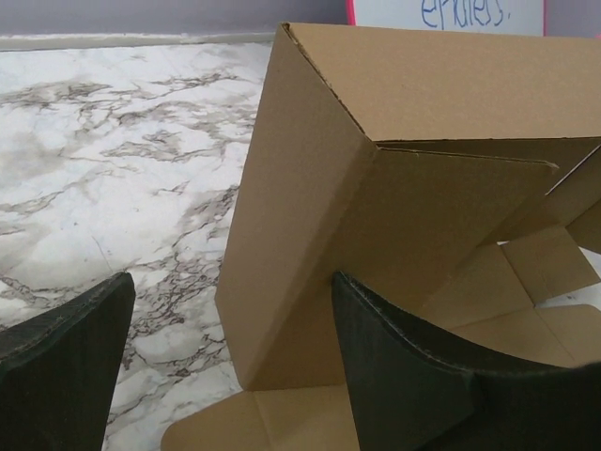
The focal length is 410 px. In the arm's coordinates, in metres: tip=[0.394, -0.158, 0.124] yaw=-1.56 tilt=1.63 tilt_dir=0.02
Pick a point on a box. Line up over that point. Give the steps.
Box: pixel (444, 162)
Going straight down, the gripper lands at: (193, 395)
Error right in the image ~ 0.051 m
Error up in the image ~ 0.005 m
Image right, in the arm's axes = (cos(yaw), sin(yaw)) = (cos(-1.56), sin(-1.56)) = (0.011, -1.000)
Image up, in the arm's axes = (-sin(yaw), cos(yaw)) = (1.000, 0.011)
Move = error right * image right + error up * image up = 0.051 * (0.011, -1.000) + 0.005 * (1.000, 0.011) = (0.006, -0.051) m
Goal = tip + move = (0.394, -0.158) + (0.006, -0.051) = (0.400, -0.209) m
Distance to move = sqrt(0.006**2 + (-0.051)**2) = 0.051 m
Lined up before the move (within 0.02 m)? 0.051 >= 0.02, so no
